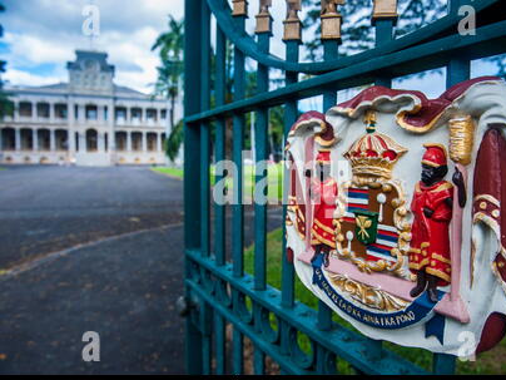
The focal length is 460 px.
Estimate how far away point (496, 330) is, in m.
0.888
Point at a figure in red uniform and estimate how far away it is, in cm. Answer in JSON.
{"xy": [432, 222], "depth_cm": 93.2}
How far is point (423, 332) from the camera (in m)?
0.972
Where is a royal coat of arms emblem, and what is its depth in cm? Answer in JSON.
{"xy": [418, 212], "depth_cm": 94.1}
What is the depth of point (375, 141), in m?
1.001
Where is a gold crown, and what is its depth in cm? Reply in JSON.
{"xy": [375, 154], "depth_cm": 100.2}
